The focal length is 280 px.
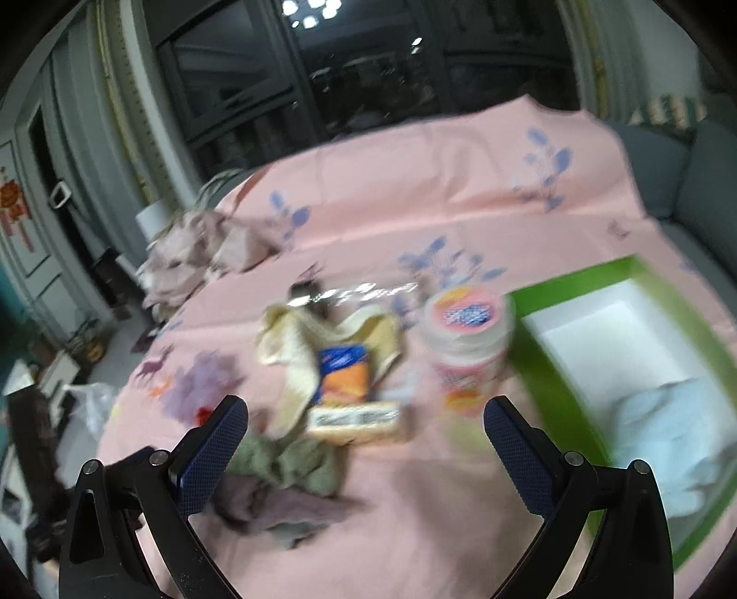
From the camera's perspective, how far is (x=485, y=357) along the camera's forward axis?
17.2 centimetres

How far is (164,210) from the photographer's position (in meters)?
0.917

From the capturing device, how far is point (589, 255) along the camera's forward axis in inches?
13.15

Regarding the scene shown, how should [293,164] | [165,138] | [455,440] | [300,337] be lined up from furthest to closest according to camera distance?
[165,138]
[293,164]
[300,337]
[455,440]

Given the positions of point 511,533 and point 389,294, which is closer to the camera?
point 511,533

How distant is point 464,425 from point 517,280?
21.6 cm

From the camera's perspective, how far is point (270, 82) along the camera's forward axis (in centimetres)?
84.4

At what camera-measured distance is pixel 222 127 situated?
3.214 feet

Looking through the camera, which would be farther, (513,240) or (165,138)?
(165,138)

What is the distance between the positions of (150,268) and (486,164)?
2.586 feet

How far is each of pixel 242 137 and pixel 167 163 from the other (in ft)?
1.326

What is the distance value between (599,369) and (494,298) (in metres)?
0.159

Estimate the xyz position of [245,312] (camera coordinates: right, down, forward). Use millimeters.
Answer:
(-208, -6, 460)

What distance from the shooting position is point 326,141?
1061mm

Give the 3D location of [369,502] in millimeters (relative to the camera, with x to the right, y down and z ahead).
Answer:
(2, 151, 194)

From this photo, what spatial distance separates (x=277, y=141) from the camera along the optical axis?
1059 mm

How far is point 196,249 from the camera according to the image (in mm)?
565

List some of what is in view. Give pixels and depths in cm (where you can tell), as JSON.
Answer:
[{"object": "green box", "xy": [553, 387], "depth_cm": 16.6}, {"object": "pale blue cloth", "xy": [668, 438]}]
